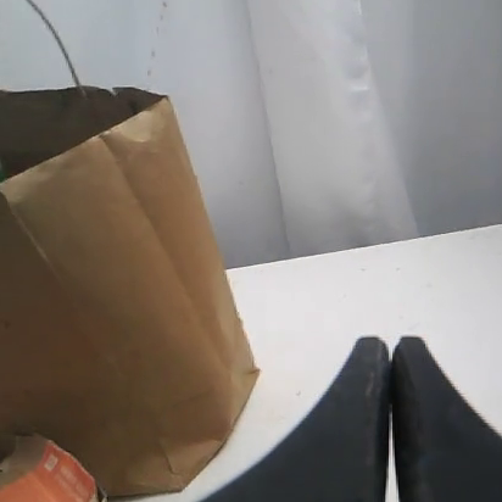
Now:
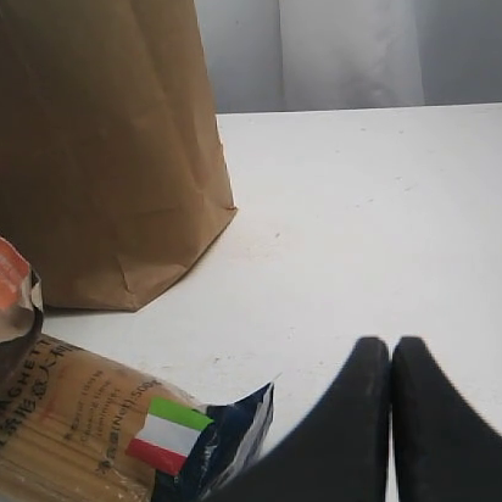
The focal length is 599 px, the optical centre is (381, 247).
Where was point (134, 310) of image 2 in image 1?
[180, 489]
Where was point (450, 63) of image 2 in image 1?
[434, 188]
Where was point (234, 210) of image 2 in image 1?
[256, 372]
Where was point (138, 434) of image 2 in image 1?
out of view
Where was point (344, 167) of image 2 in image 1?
[350, 313]
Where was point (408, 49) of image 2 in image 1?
[394, 183]
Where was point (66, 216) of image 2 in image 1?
[114, 416]
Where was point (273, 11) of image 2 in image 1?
[270, 168]
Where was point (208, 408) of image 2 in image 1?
out of view
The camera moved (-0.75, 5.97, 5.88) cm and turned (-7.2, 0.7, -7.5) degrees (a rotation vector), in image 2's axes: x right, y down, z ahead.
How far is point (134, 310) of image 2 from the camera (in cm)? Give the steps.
Same point in image 1: (180, 489)
Lens distortion: small
With the camera's turn undone = (180, 489) rotated by (7.2, -0.7, 7.5) degrees = (156, 379)
Parallax in y = 379 - 310 = 69 px
Pixels from centre = 379 - 247 = 132 px
Depth = (focal length * move down - pixels from centre * move ahead) / parallax = (599 * 5.97 - 132 * 5.88) / 69 = (3576.03 - 776.16) / 69 = 2799.87 / 69 = 40.6 cm
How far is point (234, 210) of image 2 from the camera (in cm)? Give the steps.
Same point in image 1: (256, 372)
Lens distortion: small
With the camera's turn undone = (256, 372) rotated by (7.2, -0.7, 7.5) degrees = (240, 278)
Parallax in y = 278 - 210 = 68 px
Pixels from centre = 278 - 247 = 31 px
Depth = (focal length * move down - pixels from centre * move ahead) / parallax = (599 * 5.97 - 31 * 5.88) / 68 = (3576.03 - 182.28) / 68 = 3393.75 / 68 = 49.9 cm
